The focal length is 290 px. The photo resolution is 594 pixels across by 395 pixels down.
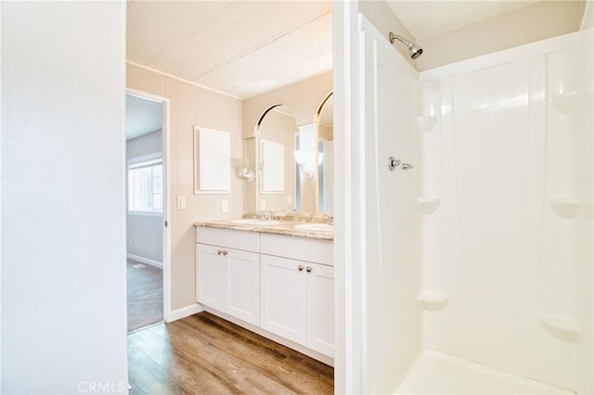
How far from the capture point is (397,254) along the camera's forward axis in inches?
63.1

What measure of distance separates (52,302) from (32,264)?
6 centimetres

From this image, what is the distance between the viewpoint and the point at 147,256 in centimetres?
485

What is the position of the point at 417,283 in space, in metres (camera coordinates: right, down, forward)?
(0.79, 0.56, 1.90)

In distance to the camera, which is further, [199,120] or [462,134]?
[199,120]

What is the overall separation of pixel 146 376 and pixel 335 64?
2.06 metres

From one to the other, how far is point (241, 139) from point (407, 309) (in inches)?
89.3

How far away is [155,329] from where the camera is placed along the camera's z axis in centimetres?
237

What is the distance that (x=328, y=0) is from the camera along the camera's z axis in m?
1.59

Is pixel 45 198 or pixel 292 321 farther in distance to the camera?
pixel 292 321

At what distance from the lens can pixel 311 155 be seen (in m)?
2.54

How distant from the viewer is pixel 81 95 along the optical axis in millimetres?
448

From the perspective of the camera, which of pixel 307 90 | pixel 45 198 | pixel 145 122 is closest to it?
pixel 45 198

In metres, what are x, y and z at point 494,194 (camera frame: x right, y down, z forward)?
(1.20, -0.02, 1.76)

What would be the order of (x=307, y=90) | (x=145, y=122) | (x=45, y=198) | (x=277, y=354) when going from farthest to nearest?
(x=145, y=122)
(x=307, y=90)
(x=277, y=354)
(x=45, y=198)

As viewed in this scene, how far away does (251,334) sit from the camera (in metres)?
2.29

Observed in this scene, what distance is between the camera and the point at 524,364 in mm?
1652

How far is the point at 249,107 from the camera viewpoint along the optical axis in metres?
3.07

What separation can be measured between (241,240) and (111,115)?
1.89 meters

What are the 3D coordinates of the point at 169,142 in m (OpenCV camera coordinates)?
(-1.11, -0.48, 2.53)

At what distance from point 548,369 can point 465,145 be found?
134 cm

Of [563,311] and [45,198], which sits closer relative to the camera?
[45,198]

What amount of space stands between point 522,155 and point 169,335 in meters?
2.73
